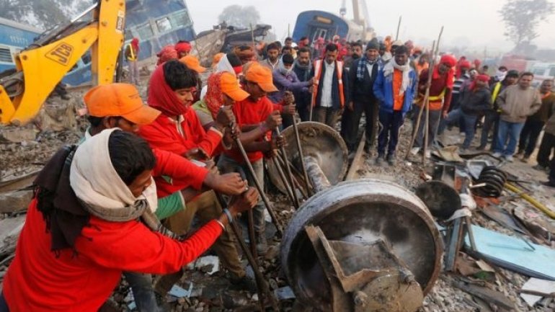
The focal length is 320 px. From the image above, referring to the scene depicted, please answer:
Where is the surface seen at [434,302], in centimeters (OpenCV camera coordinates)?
(150, 140, 305)

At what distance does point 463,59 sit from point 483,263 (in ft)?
30.0

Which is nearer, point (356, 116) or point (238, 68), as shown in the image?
point (238, 68)

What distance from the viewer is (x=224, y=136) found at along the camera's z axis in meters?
2.94

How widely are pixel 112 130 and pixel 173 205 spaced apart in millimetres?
997

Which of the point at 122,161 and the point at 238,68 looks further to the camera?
the point at 238,68

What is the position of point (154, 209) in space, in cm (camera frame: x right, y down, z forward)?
(-66, 29, 170)

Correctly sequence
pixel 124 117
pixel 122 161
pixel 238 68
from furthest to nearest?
pixel 238 68, pixel 124 117, pixel 122 161

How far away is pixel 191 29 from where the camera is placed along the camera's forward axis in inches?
811

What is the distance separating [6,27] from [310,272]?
12.1 m

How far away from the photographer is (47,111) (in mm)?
7340

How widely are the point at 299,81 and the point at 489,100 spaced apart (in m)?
4.89

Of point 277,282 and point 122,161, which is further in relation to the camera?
point 277,282

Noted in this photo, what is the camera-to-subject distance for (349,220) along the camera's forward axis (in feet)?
7.64

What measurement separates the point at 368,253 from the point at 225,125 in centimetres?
152

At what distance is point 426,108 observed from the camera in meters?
6.89

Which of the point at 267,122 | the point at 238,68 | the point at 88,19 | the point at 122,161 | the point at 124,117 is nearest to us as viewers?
the point at 122,161

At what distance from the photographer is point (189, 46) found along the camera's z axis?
6.23 metres

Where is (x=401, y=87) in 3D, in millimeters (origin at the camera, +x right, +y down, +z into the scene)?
(2244, -1243, 5770)

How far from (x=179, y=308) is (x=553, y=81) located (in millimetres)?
10092

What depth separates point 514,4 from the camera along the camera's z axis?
62.3m

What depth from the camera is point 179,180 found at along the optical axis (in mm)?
2336

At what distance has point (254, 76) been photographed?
316 cm
